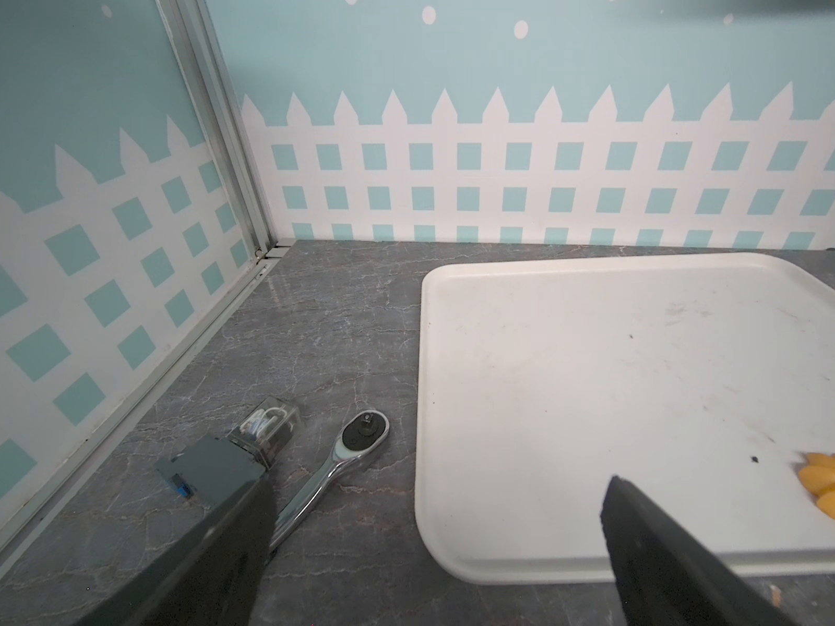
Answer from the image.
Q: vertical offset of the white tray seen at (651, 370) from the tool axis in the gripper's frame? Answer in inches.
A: It's 3.0in down in the gripper's frame.
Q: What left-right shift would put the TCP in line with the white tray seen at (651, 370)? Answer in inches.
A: 6.5in to the right or so.
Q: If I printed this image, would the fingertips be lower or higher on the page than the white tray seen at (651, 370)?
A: The fingertips are lower in the image.
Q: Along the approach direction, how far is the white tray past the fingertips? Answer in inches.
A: 6.1in in the pointing direction.
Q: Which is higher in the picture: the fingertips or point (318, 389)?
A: Point (318, 389) is higher in the picture.
